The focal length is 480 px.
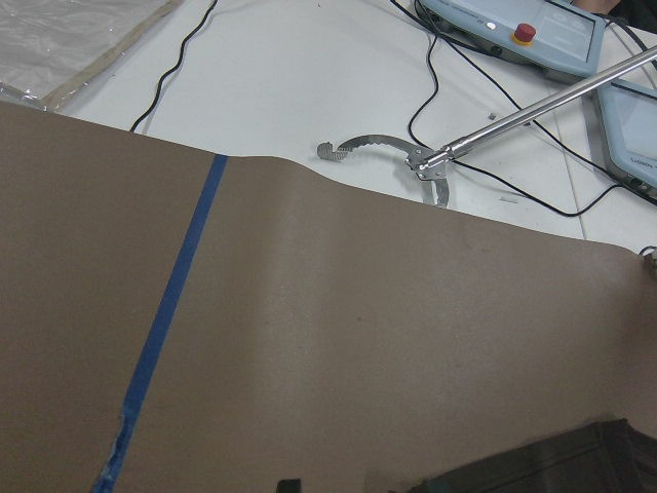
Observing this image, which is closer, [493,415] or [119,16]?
[493,415]

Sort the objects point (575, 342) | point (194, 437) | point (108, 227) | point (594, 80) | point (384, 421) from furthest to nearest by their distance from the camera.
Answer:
point (594, 80), point (575, 342), point (108, 227), point (384, 421), point (194, 437)

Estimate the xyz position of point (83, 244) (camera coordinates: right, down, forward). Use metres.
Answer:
(-0.156, -0.003, 0.304)

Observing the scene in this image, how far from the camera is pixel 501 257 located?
1.228 feet

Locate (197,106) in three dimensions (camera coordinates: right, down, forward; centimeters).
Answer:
(-15.1, -16.4, 54.9)

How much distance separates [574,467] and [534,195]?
14.46 inches

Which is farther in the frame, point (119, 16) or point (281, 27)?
point (281, 27)

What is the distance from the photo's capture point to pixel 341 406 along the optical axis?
282 millimetres

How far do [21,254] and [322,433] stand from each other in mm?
212

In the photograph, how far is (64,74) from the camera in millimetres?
516

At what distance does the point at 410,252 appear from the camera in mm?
358

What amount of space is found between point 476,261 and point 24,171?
0.330 metres

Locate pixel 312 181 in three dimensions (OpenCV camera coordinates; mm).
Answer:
(-13, -53, 375)

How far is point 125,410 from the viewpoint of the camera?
256 mm

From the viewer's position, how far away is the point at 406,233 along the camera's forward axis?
1.204 ft

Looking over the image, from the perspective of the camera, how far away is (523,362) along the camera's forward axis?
0.326 metres

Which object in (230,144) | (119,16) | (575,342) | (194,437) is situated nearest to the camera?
(194,437)

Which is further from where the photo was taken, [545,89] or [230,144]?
[545,89]

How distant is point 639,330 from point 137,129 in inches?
19.79

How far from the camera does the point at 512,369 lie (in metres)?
0.321

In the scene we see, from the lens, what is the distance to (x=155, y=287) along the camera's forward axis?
298 millimetres

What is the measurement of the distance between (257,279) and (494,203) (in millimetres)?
351

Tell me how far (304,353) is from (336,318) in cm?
3.3
